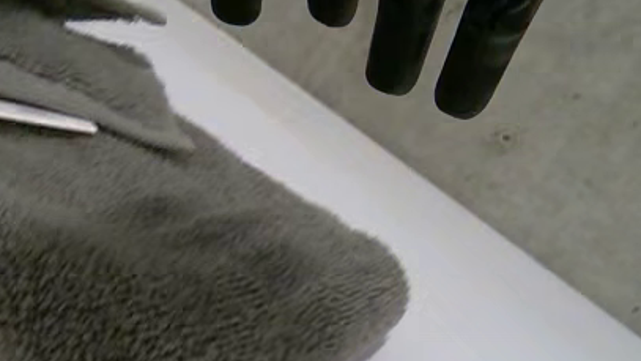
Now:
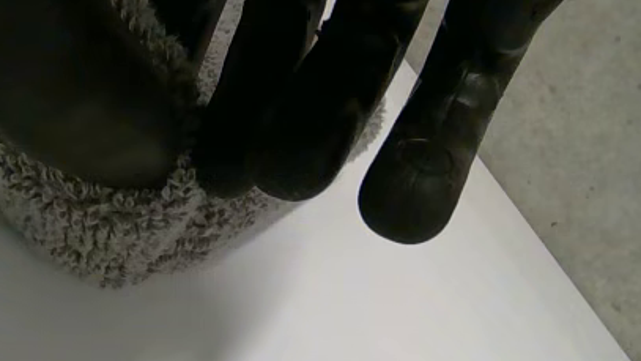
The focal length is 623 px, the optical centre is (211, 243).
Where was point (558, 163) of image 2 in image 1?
[618, 249]
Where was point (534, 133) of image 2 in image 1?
[584, 225]
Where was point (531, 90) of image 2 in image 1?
[567, 187]
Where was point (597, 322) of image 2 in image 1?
out of view
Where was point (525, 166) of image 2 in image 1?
[585, 258]
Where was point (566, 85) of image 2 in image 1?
[599, 175]
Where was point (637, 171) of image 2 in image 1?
out of view
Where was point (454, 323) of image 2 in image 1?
out of view
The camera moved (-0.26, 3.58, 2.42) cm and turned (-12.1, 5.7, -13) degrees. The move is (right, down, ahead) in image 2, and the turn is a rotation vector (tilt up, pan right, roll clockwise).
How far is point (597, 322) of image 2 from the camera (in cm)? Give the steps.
Same point in image 1: out of view, so can't triangulate
Depth ~ 56.6 cm
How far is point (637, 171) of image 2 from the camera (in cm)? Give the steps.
Same point in image 1: out of view, so can't triangulate
Depth ~ 54.5 cm
